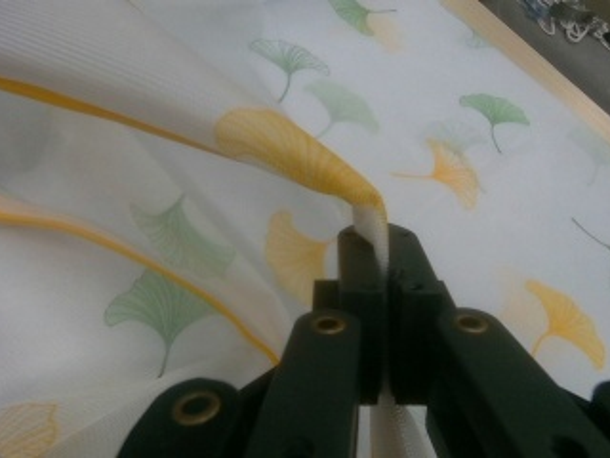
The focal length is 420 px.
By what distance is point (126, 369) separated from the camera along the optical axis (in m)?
0.167

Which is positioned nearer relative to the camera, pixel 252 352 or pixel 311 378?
pixel 311 378

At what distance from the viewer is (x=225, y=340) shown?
0.587ft

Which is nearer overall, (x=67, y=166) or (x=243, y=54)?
(x=67, y=166)

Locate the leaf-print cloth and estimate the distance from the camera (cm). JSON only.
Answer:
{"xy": [504, 144], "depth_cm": 28.9}

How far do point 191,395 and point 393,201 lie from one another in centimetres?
19.8

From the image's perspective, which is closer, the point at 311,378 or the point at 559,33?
the point at 311,378

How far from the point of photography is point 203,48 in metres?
0.271

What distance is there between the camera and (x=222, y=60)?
270mm

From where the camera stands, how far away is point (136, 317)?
17.7 cm

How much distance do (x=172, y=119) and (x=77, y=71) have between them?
0.078 ft

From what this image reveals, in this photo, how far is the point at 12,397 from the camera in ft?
0.512

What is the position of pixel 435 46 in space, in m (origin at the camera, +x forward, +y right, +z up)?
(0.329, 0.107, 0.148)

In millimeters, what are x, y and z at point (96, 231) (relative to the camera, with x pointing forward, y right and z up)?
(191, -92, -1)

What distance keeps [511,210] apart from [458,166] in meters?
0.044

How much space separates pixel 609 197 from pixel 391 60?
0.622ft

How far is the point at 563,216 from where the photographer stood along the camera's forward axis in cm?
26.6

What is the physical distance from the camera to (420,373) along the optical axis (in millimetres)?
77
